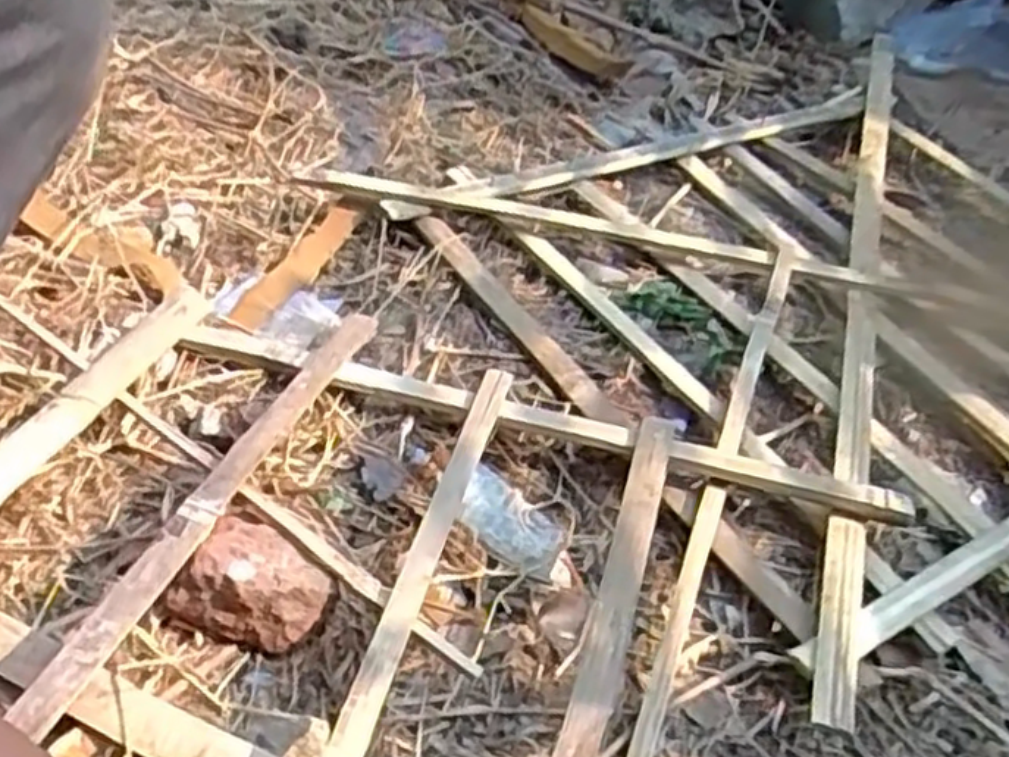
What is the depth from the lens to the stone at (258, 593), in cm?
50.5
